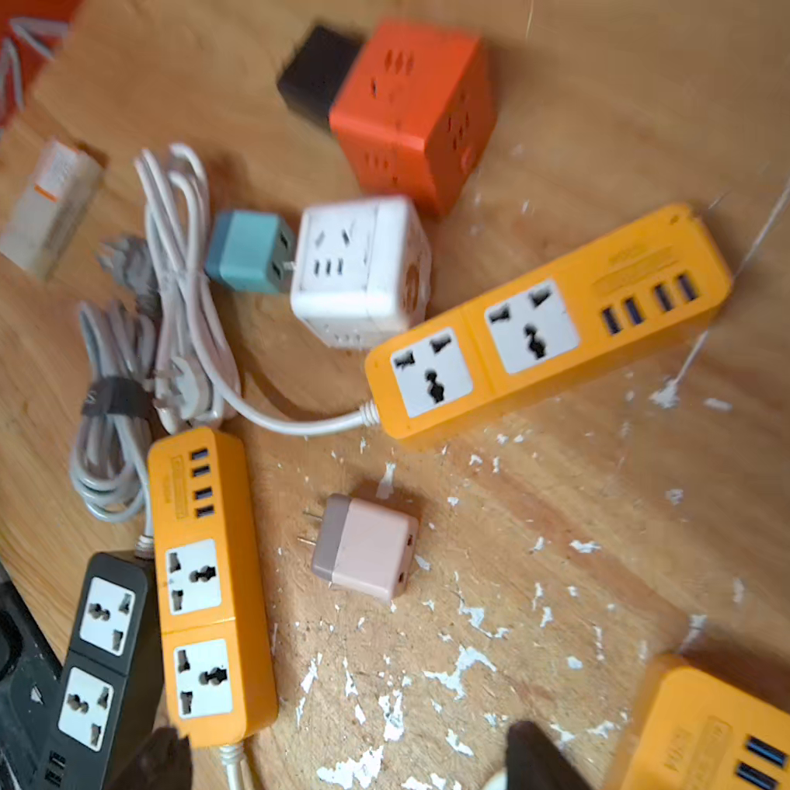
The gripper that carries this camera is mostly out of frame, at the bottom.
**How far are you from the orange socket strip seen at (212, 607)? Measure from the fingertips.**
about 7.7 in

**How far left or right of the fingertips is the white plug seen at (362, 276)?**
right by 0.2 in

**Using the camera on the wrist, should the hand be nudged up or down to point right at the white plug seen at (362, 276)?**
up

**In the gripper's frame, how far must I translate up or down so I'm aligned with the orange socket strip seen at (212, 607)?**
down by 4.0 in

